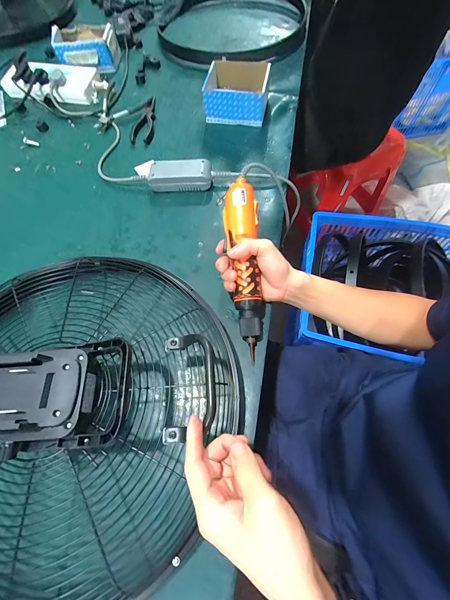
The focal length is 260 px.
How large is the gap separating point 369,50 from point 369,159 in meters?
0.320

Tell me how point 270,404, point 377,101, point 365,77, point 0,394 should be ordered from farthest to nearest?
point 377,101, point 365,77, point 270,404, point 0,394

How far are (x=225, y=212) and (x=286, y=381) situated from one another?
1.052ft

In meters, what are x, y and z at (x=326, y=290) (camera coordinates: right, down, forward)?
(0.151, -0.014, 0.393)

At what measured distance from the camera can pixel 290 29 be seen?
0.804 meters

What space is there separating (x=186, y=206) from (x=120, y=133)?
28.4cm

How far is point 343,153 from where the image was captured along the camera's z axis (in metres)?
1.085

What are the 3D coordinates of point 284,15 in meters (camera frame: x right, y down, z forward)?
(0.182, -0.875, 0.809)

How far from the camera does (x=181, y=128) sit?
60.9 cm

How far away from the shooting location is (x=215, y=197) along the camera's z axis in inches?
20.60

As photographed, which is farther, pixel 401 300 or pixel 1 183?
pixel 1 183

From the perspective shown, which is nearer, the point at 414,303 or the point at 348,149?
the point at 414,303

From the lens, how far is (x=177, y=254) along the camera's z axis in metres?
0.477

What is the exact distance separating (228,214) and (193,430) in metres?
0.292

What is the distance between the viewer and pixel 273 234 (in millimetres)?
480

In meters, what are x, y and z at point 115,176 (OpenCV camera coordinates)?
(-0.231, -0.261, 0.555)

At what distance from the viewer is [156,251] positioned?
1.582ft

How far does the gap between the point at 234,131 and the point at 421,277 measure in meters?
0.908

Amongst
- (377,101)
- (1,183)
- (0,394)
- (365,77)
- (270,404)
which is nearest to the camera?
(0,394)

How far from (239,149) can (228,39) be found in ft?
1.678

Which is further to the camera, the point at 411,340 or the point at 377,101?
the point at 377,101

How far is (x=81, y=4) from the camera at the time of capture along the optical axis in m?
0.915

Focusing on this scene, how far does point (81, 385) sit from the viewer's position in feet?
0.930
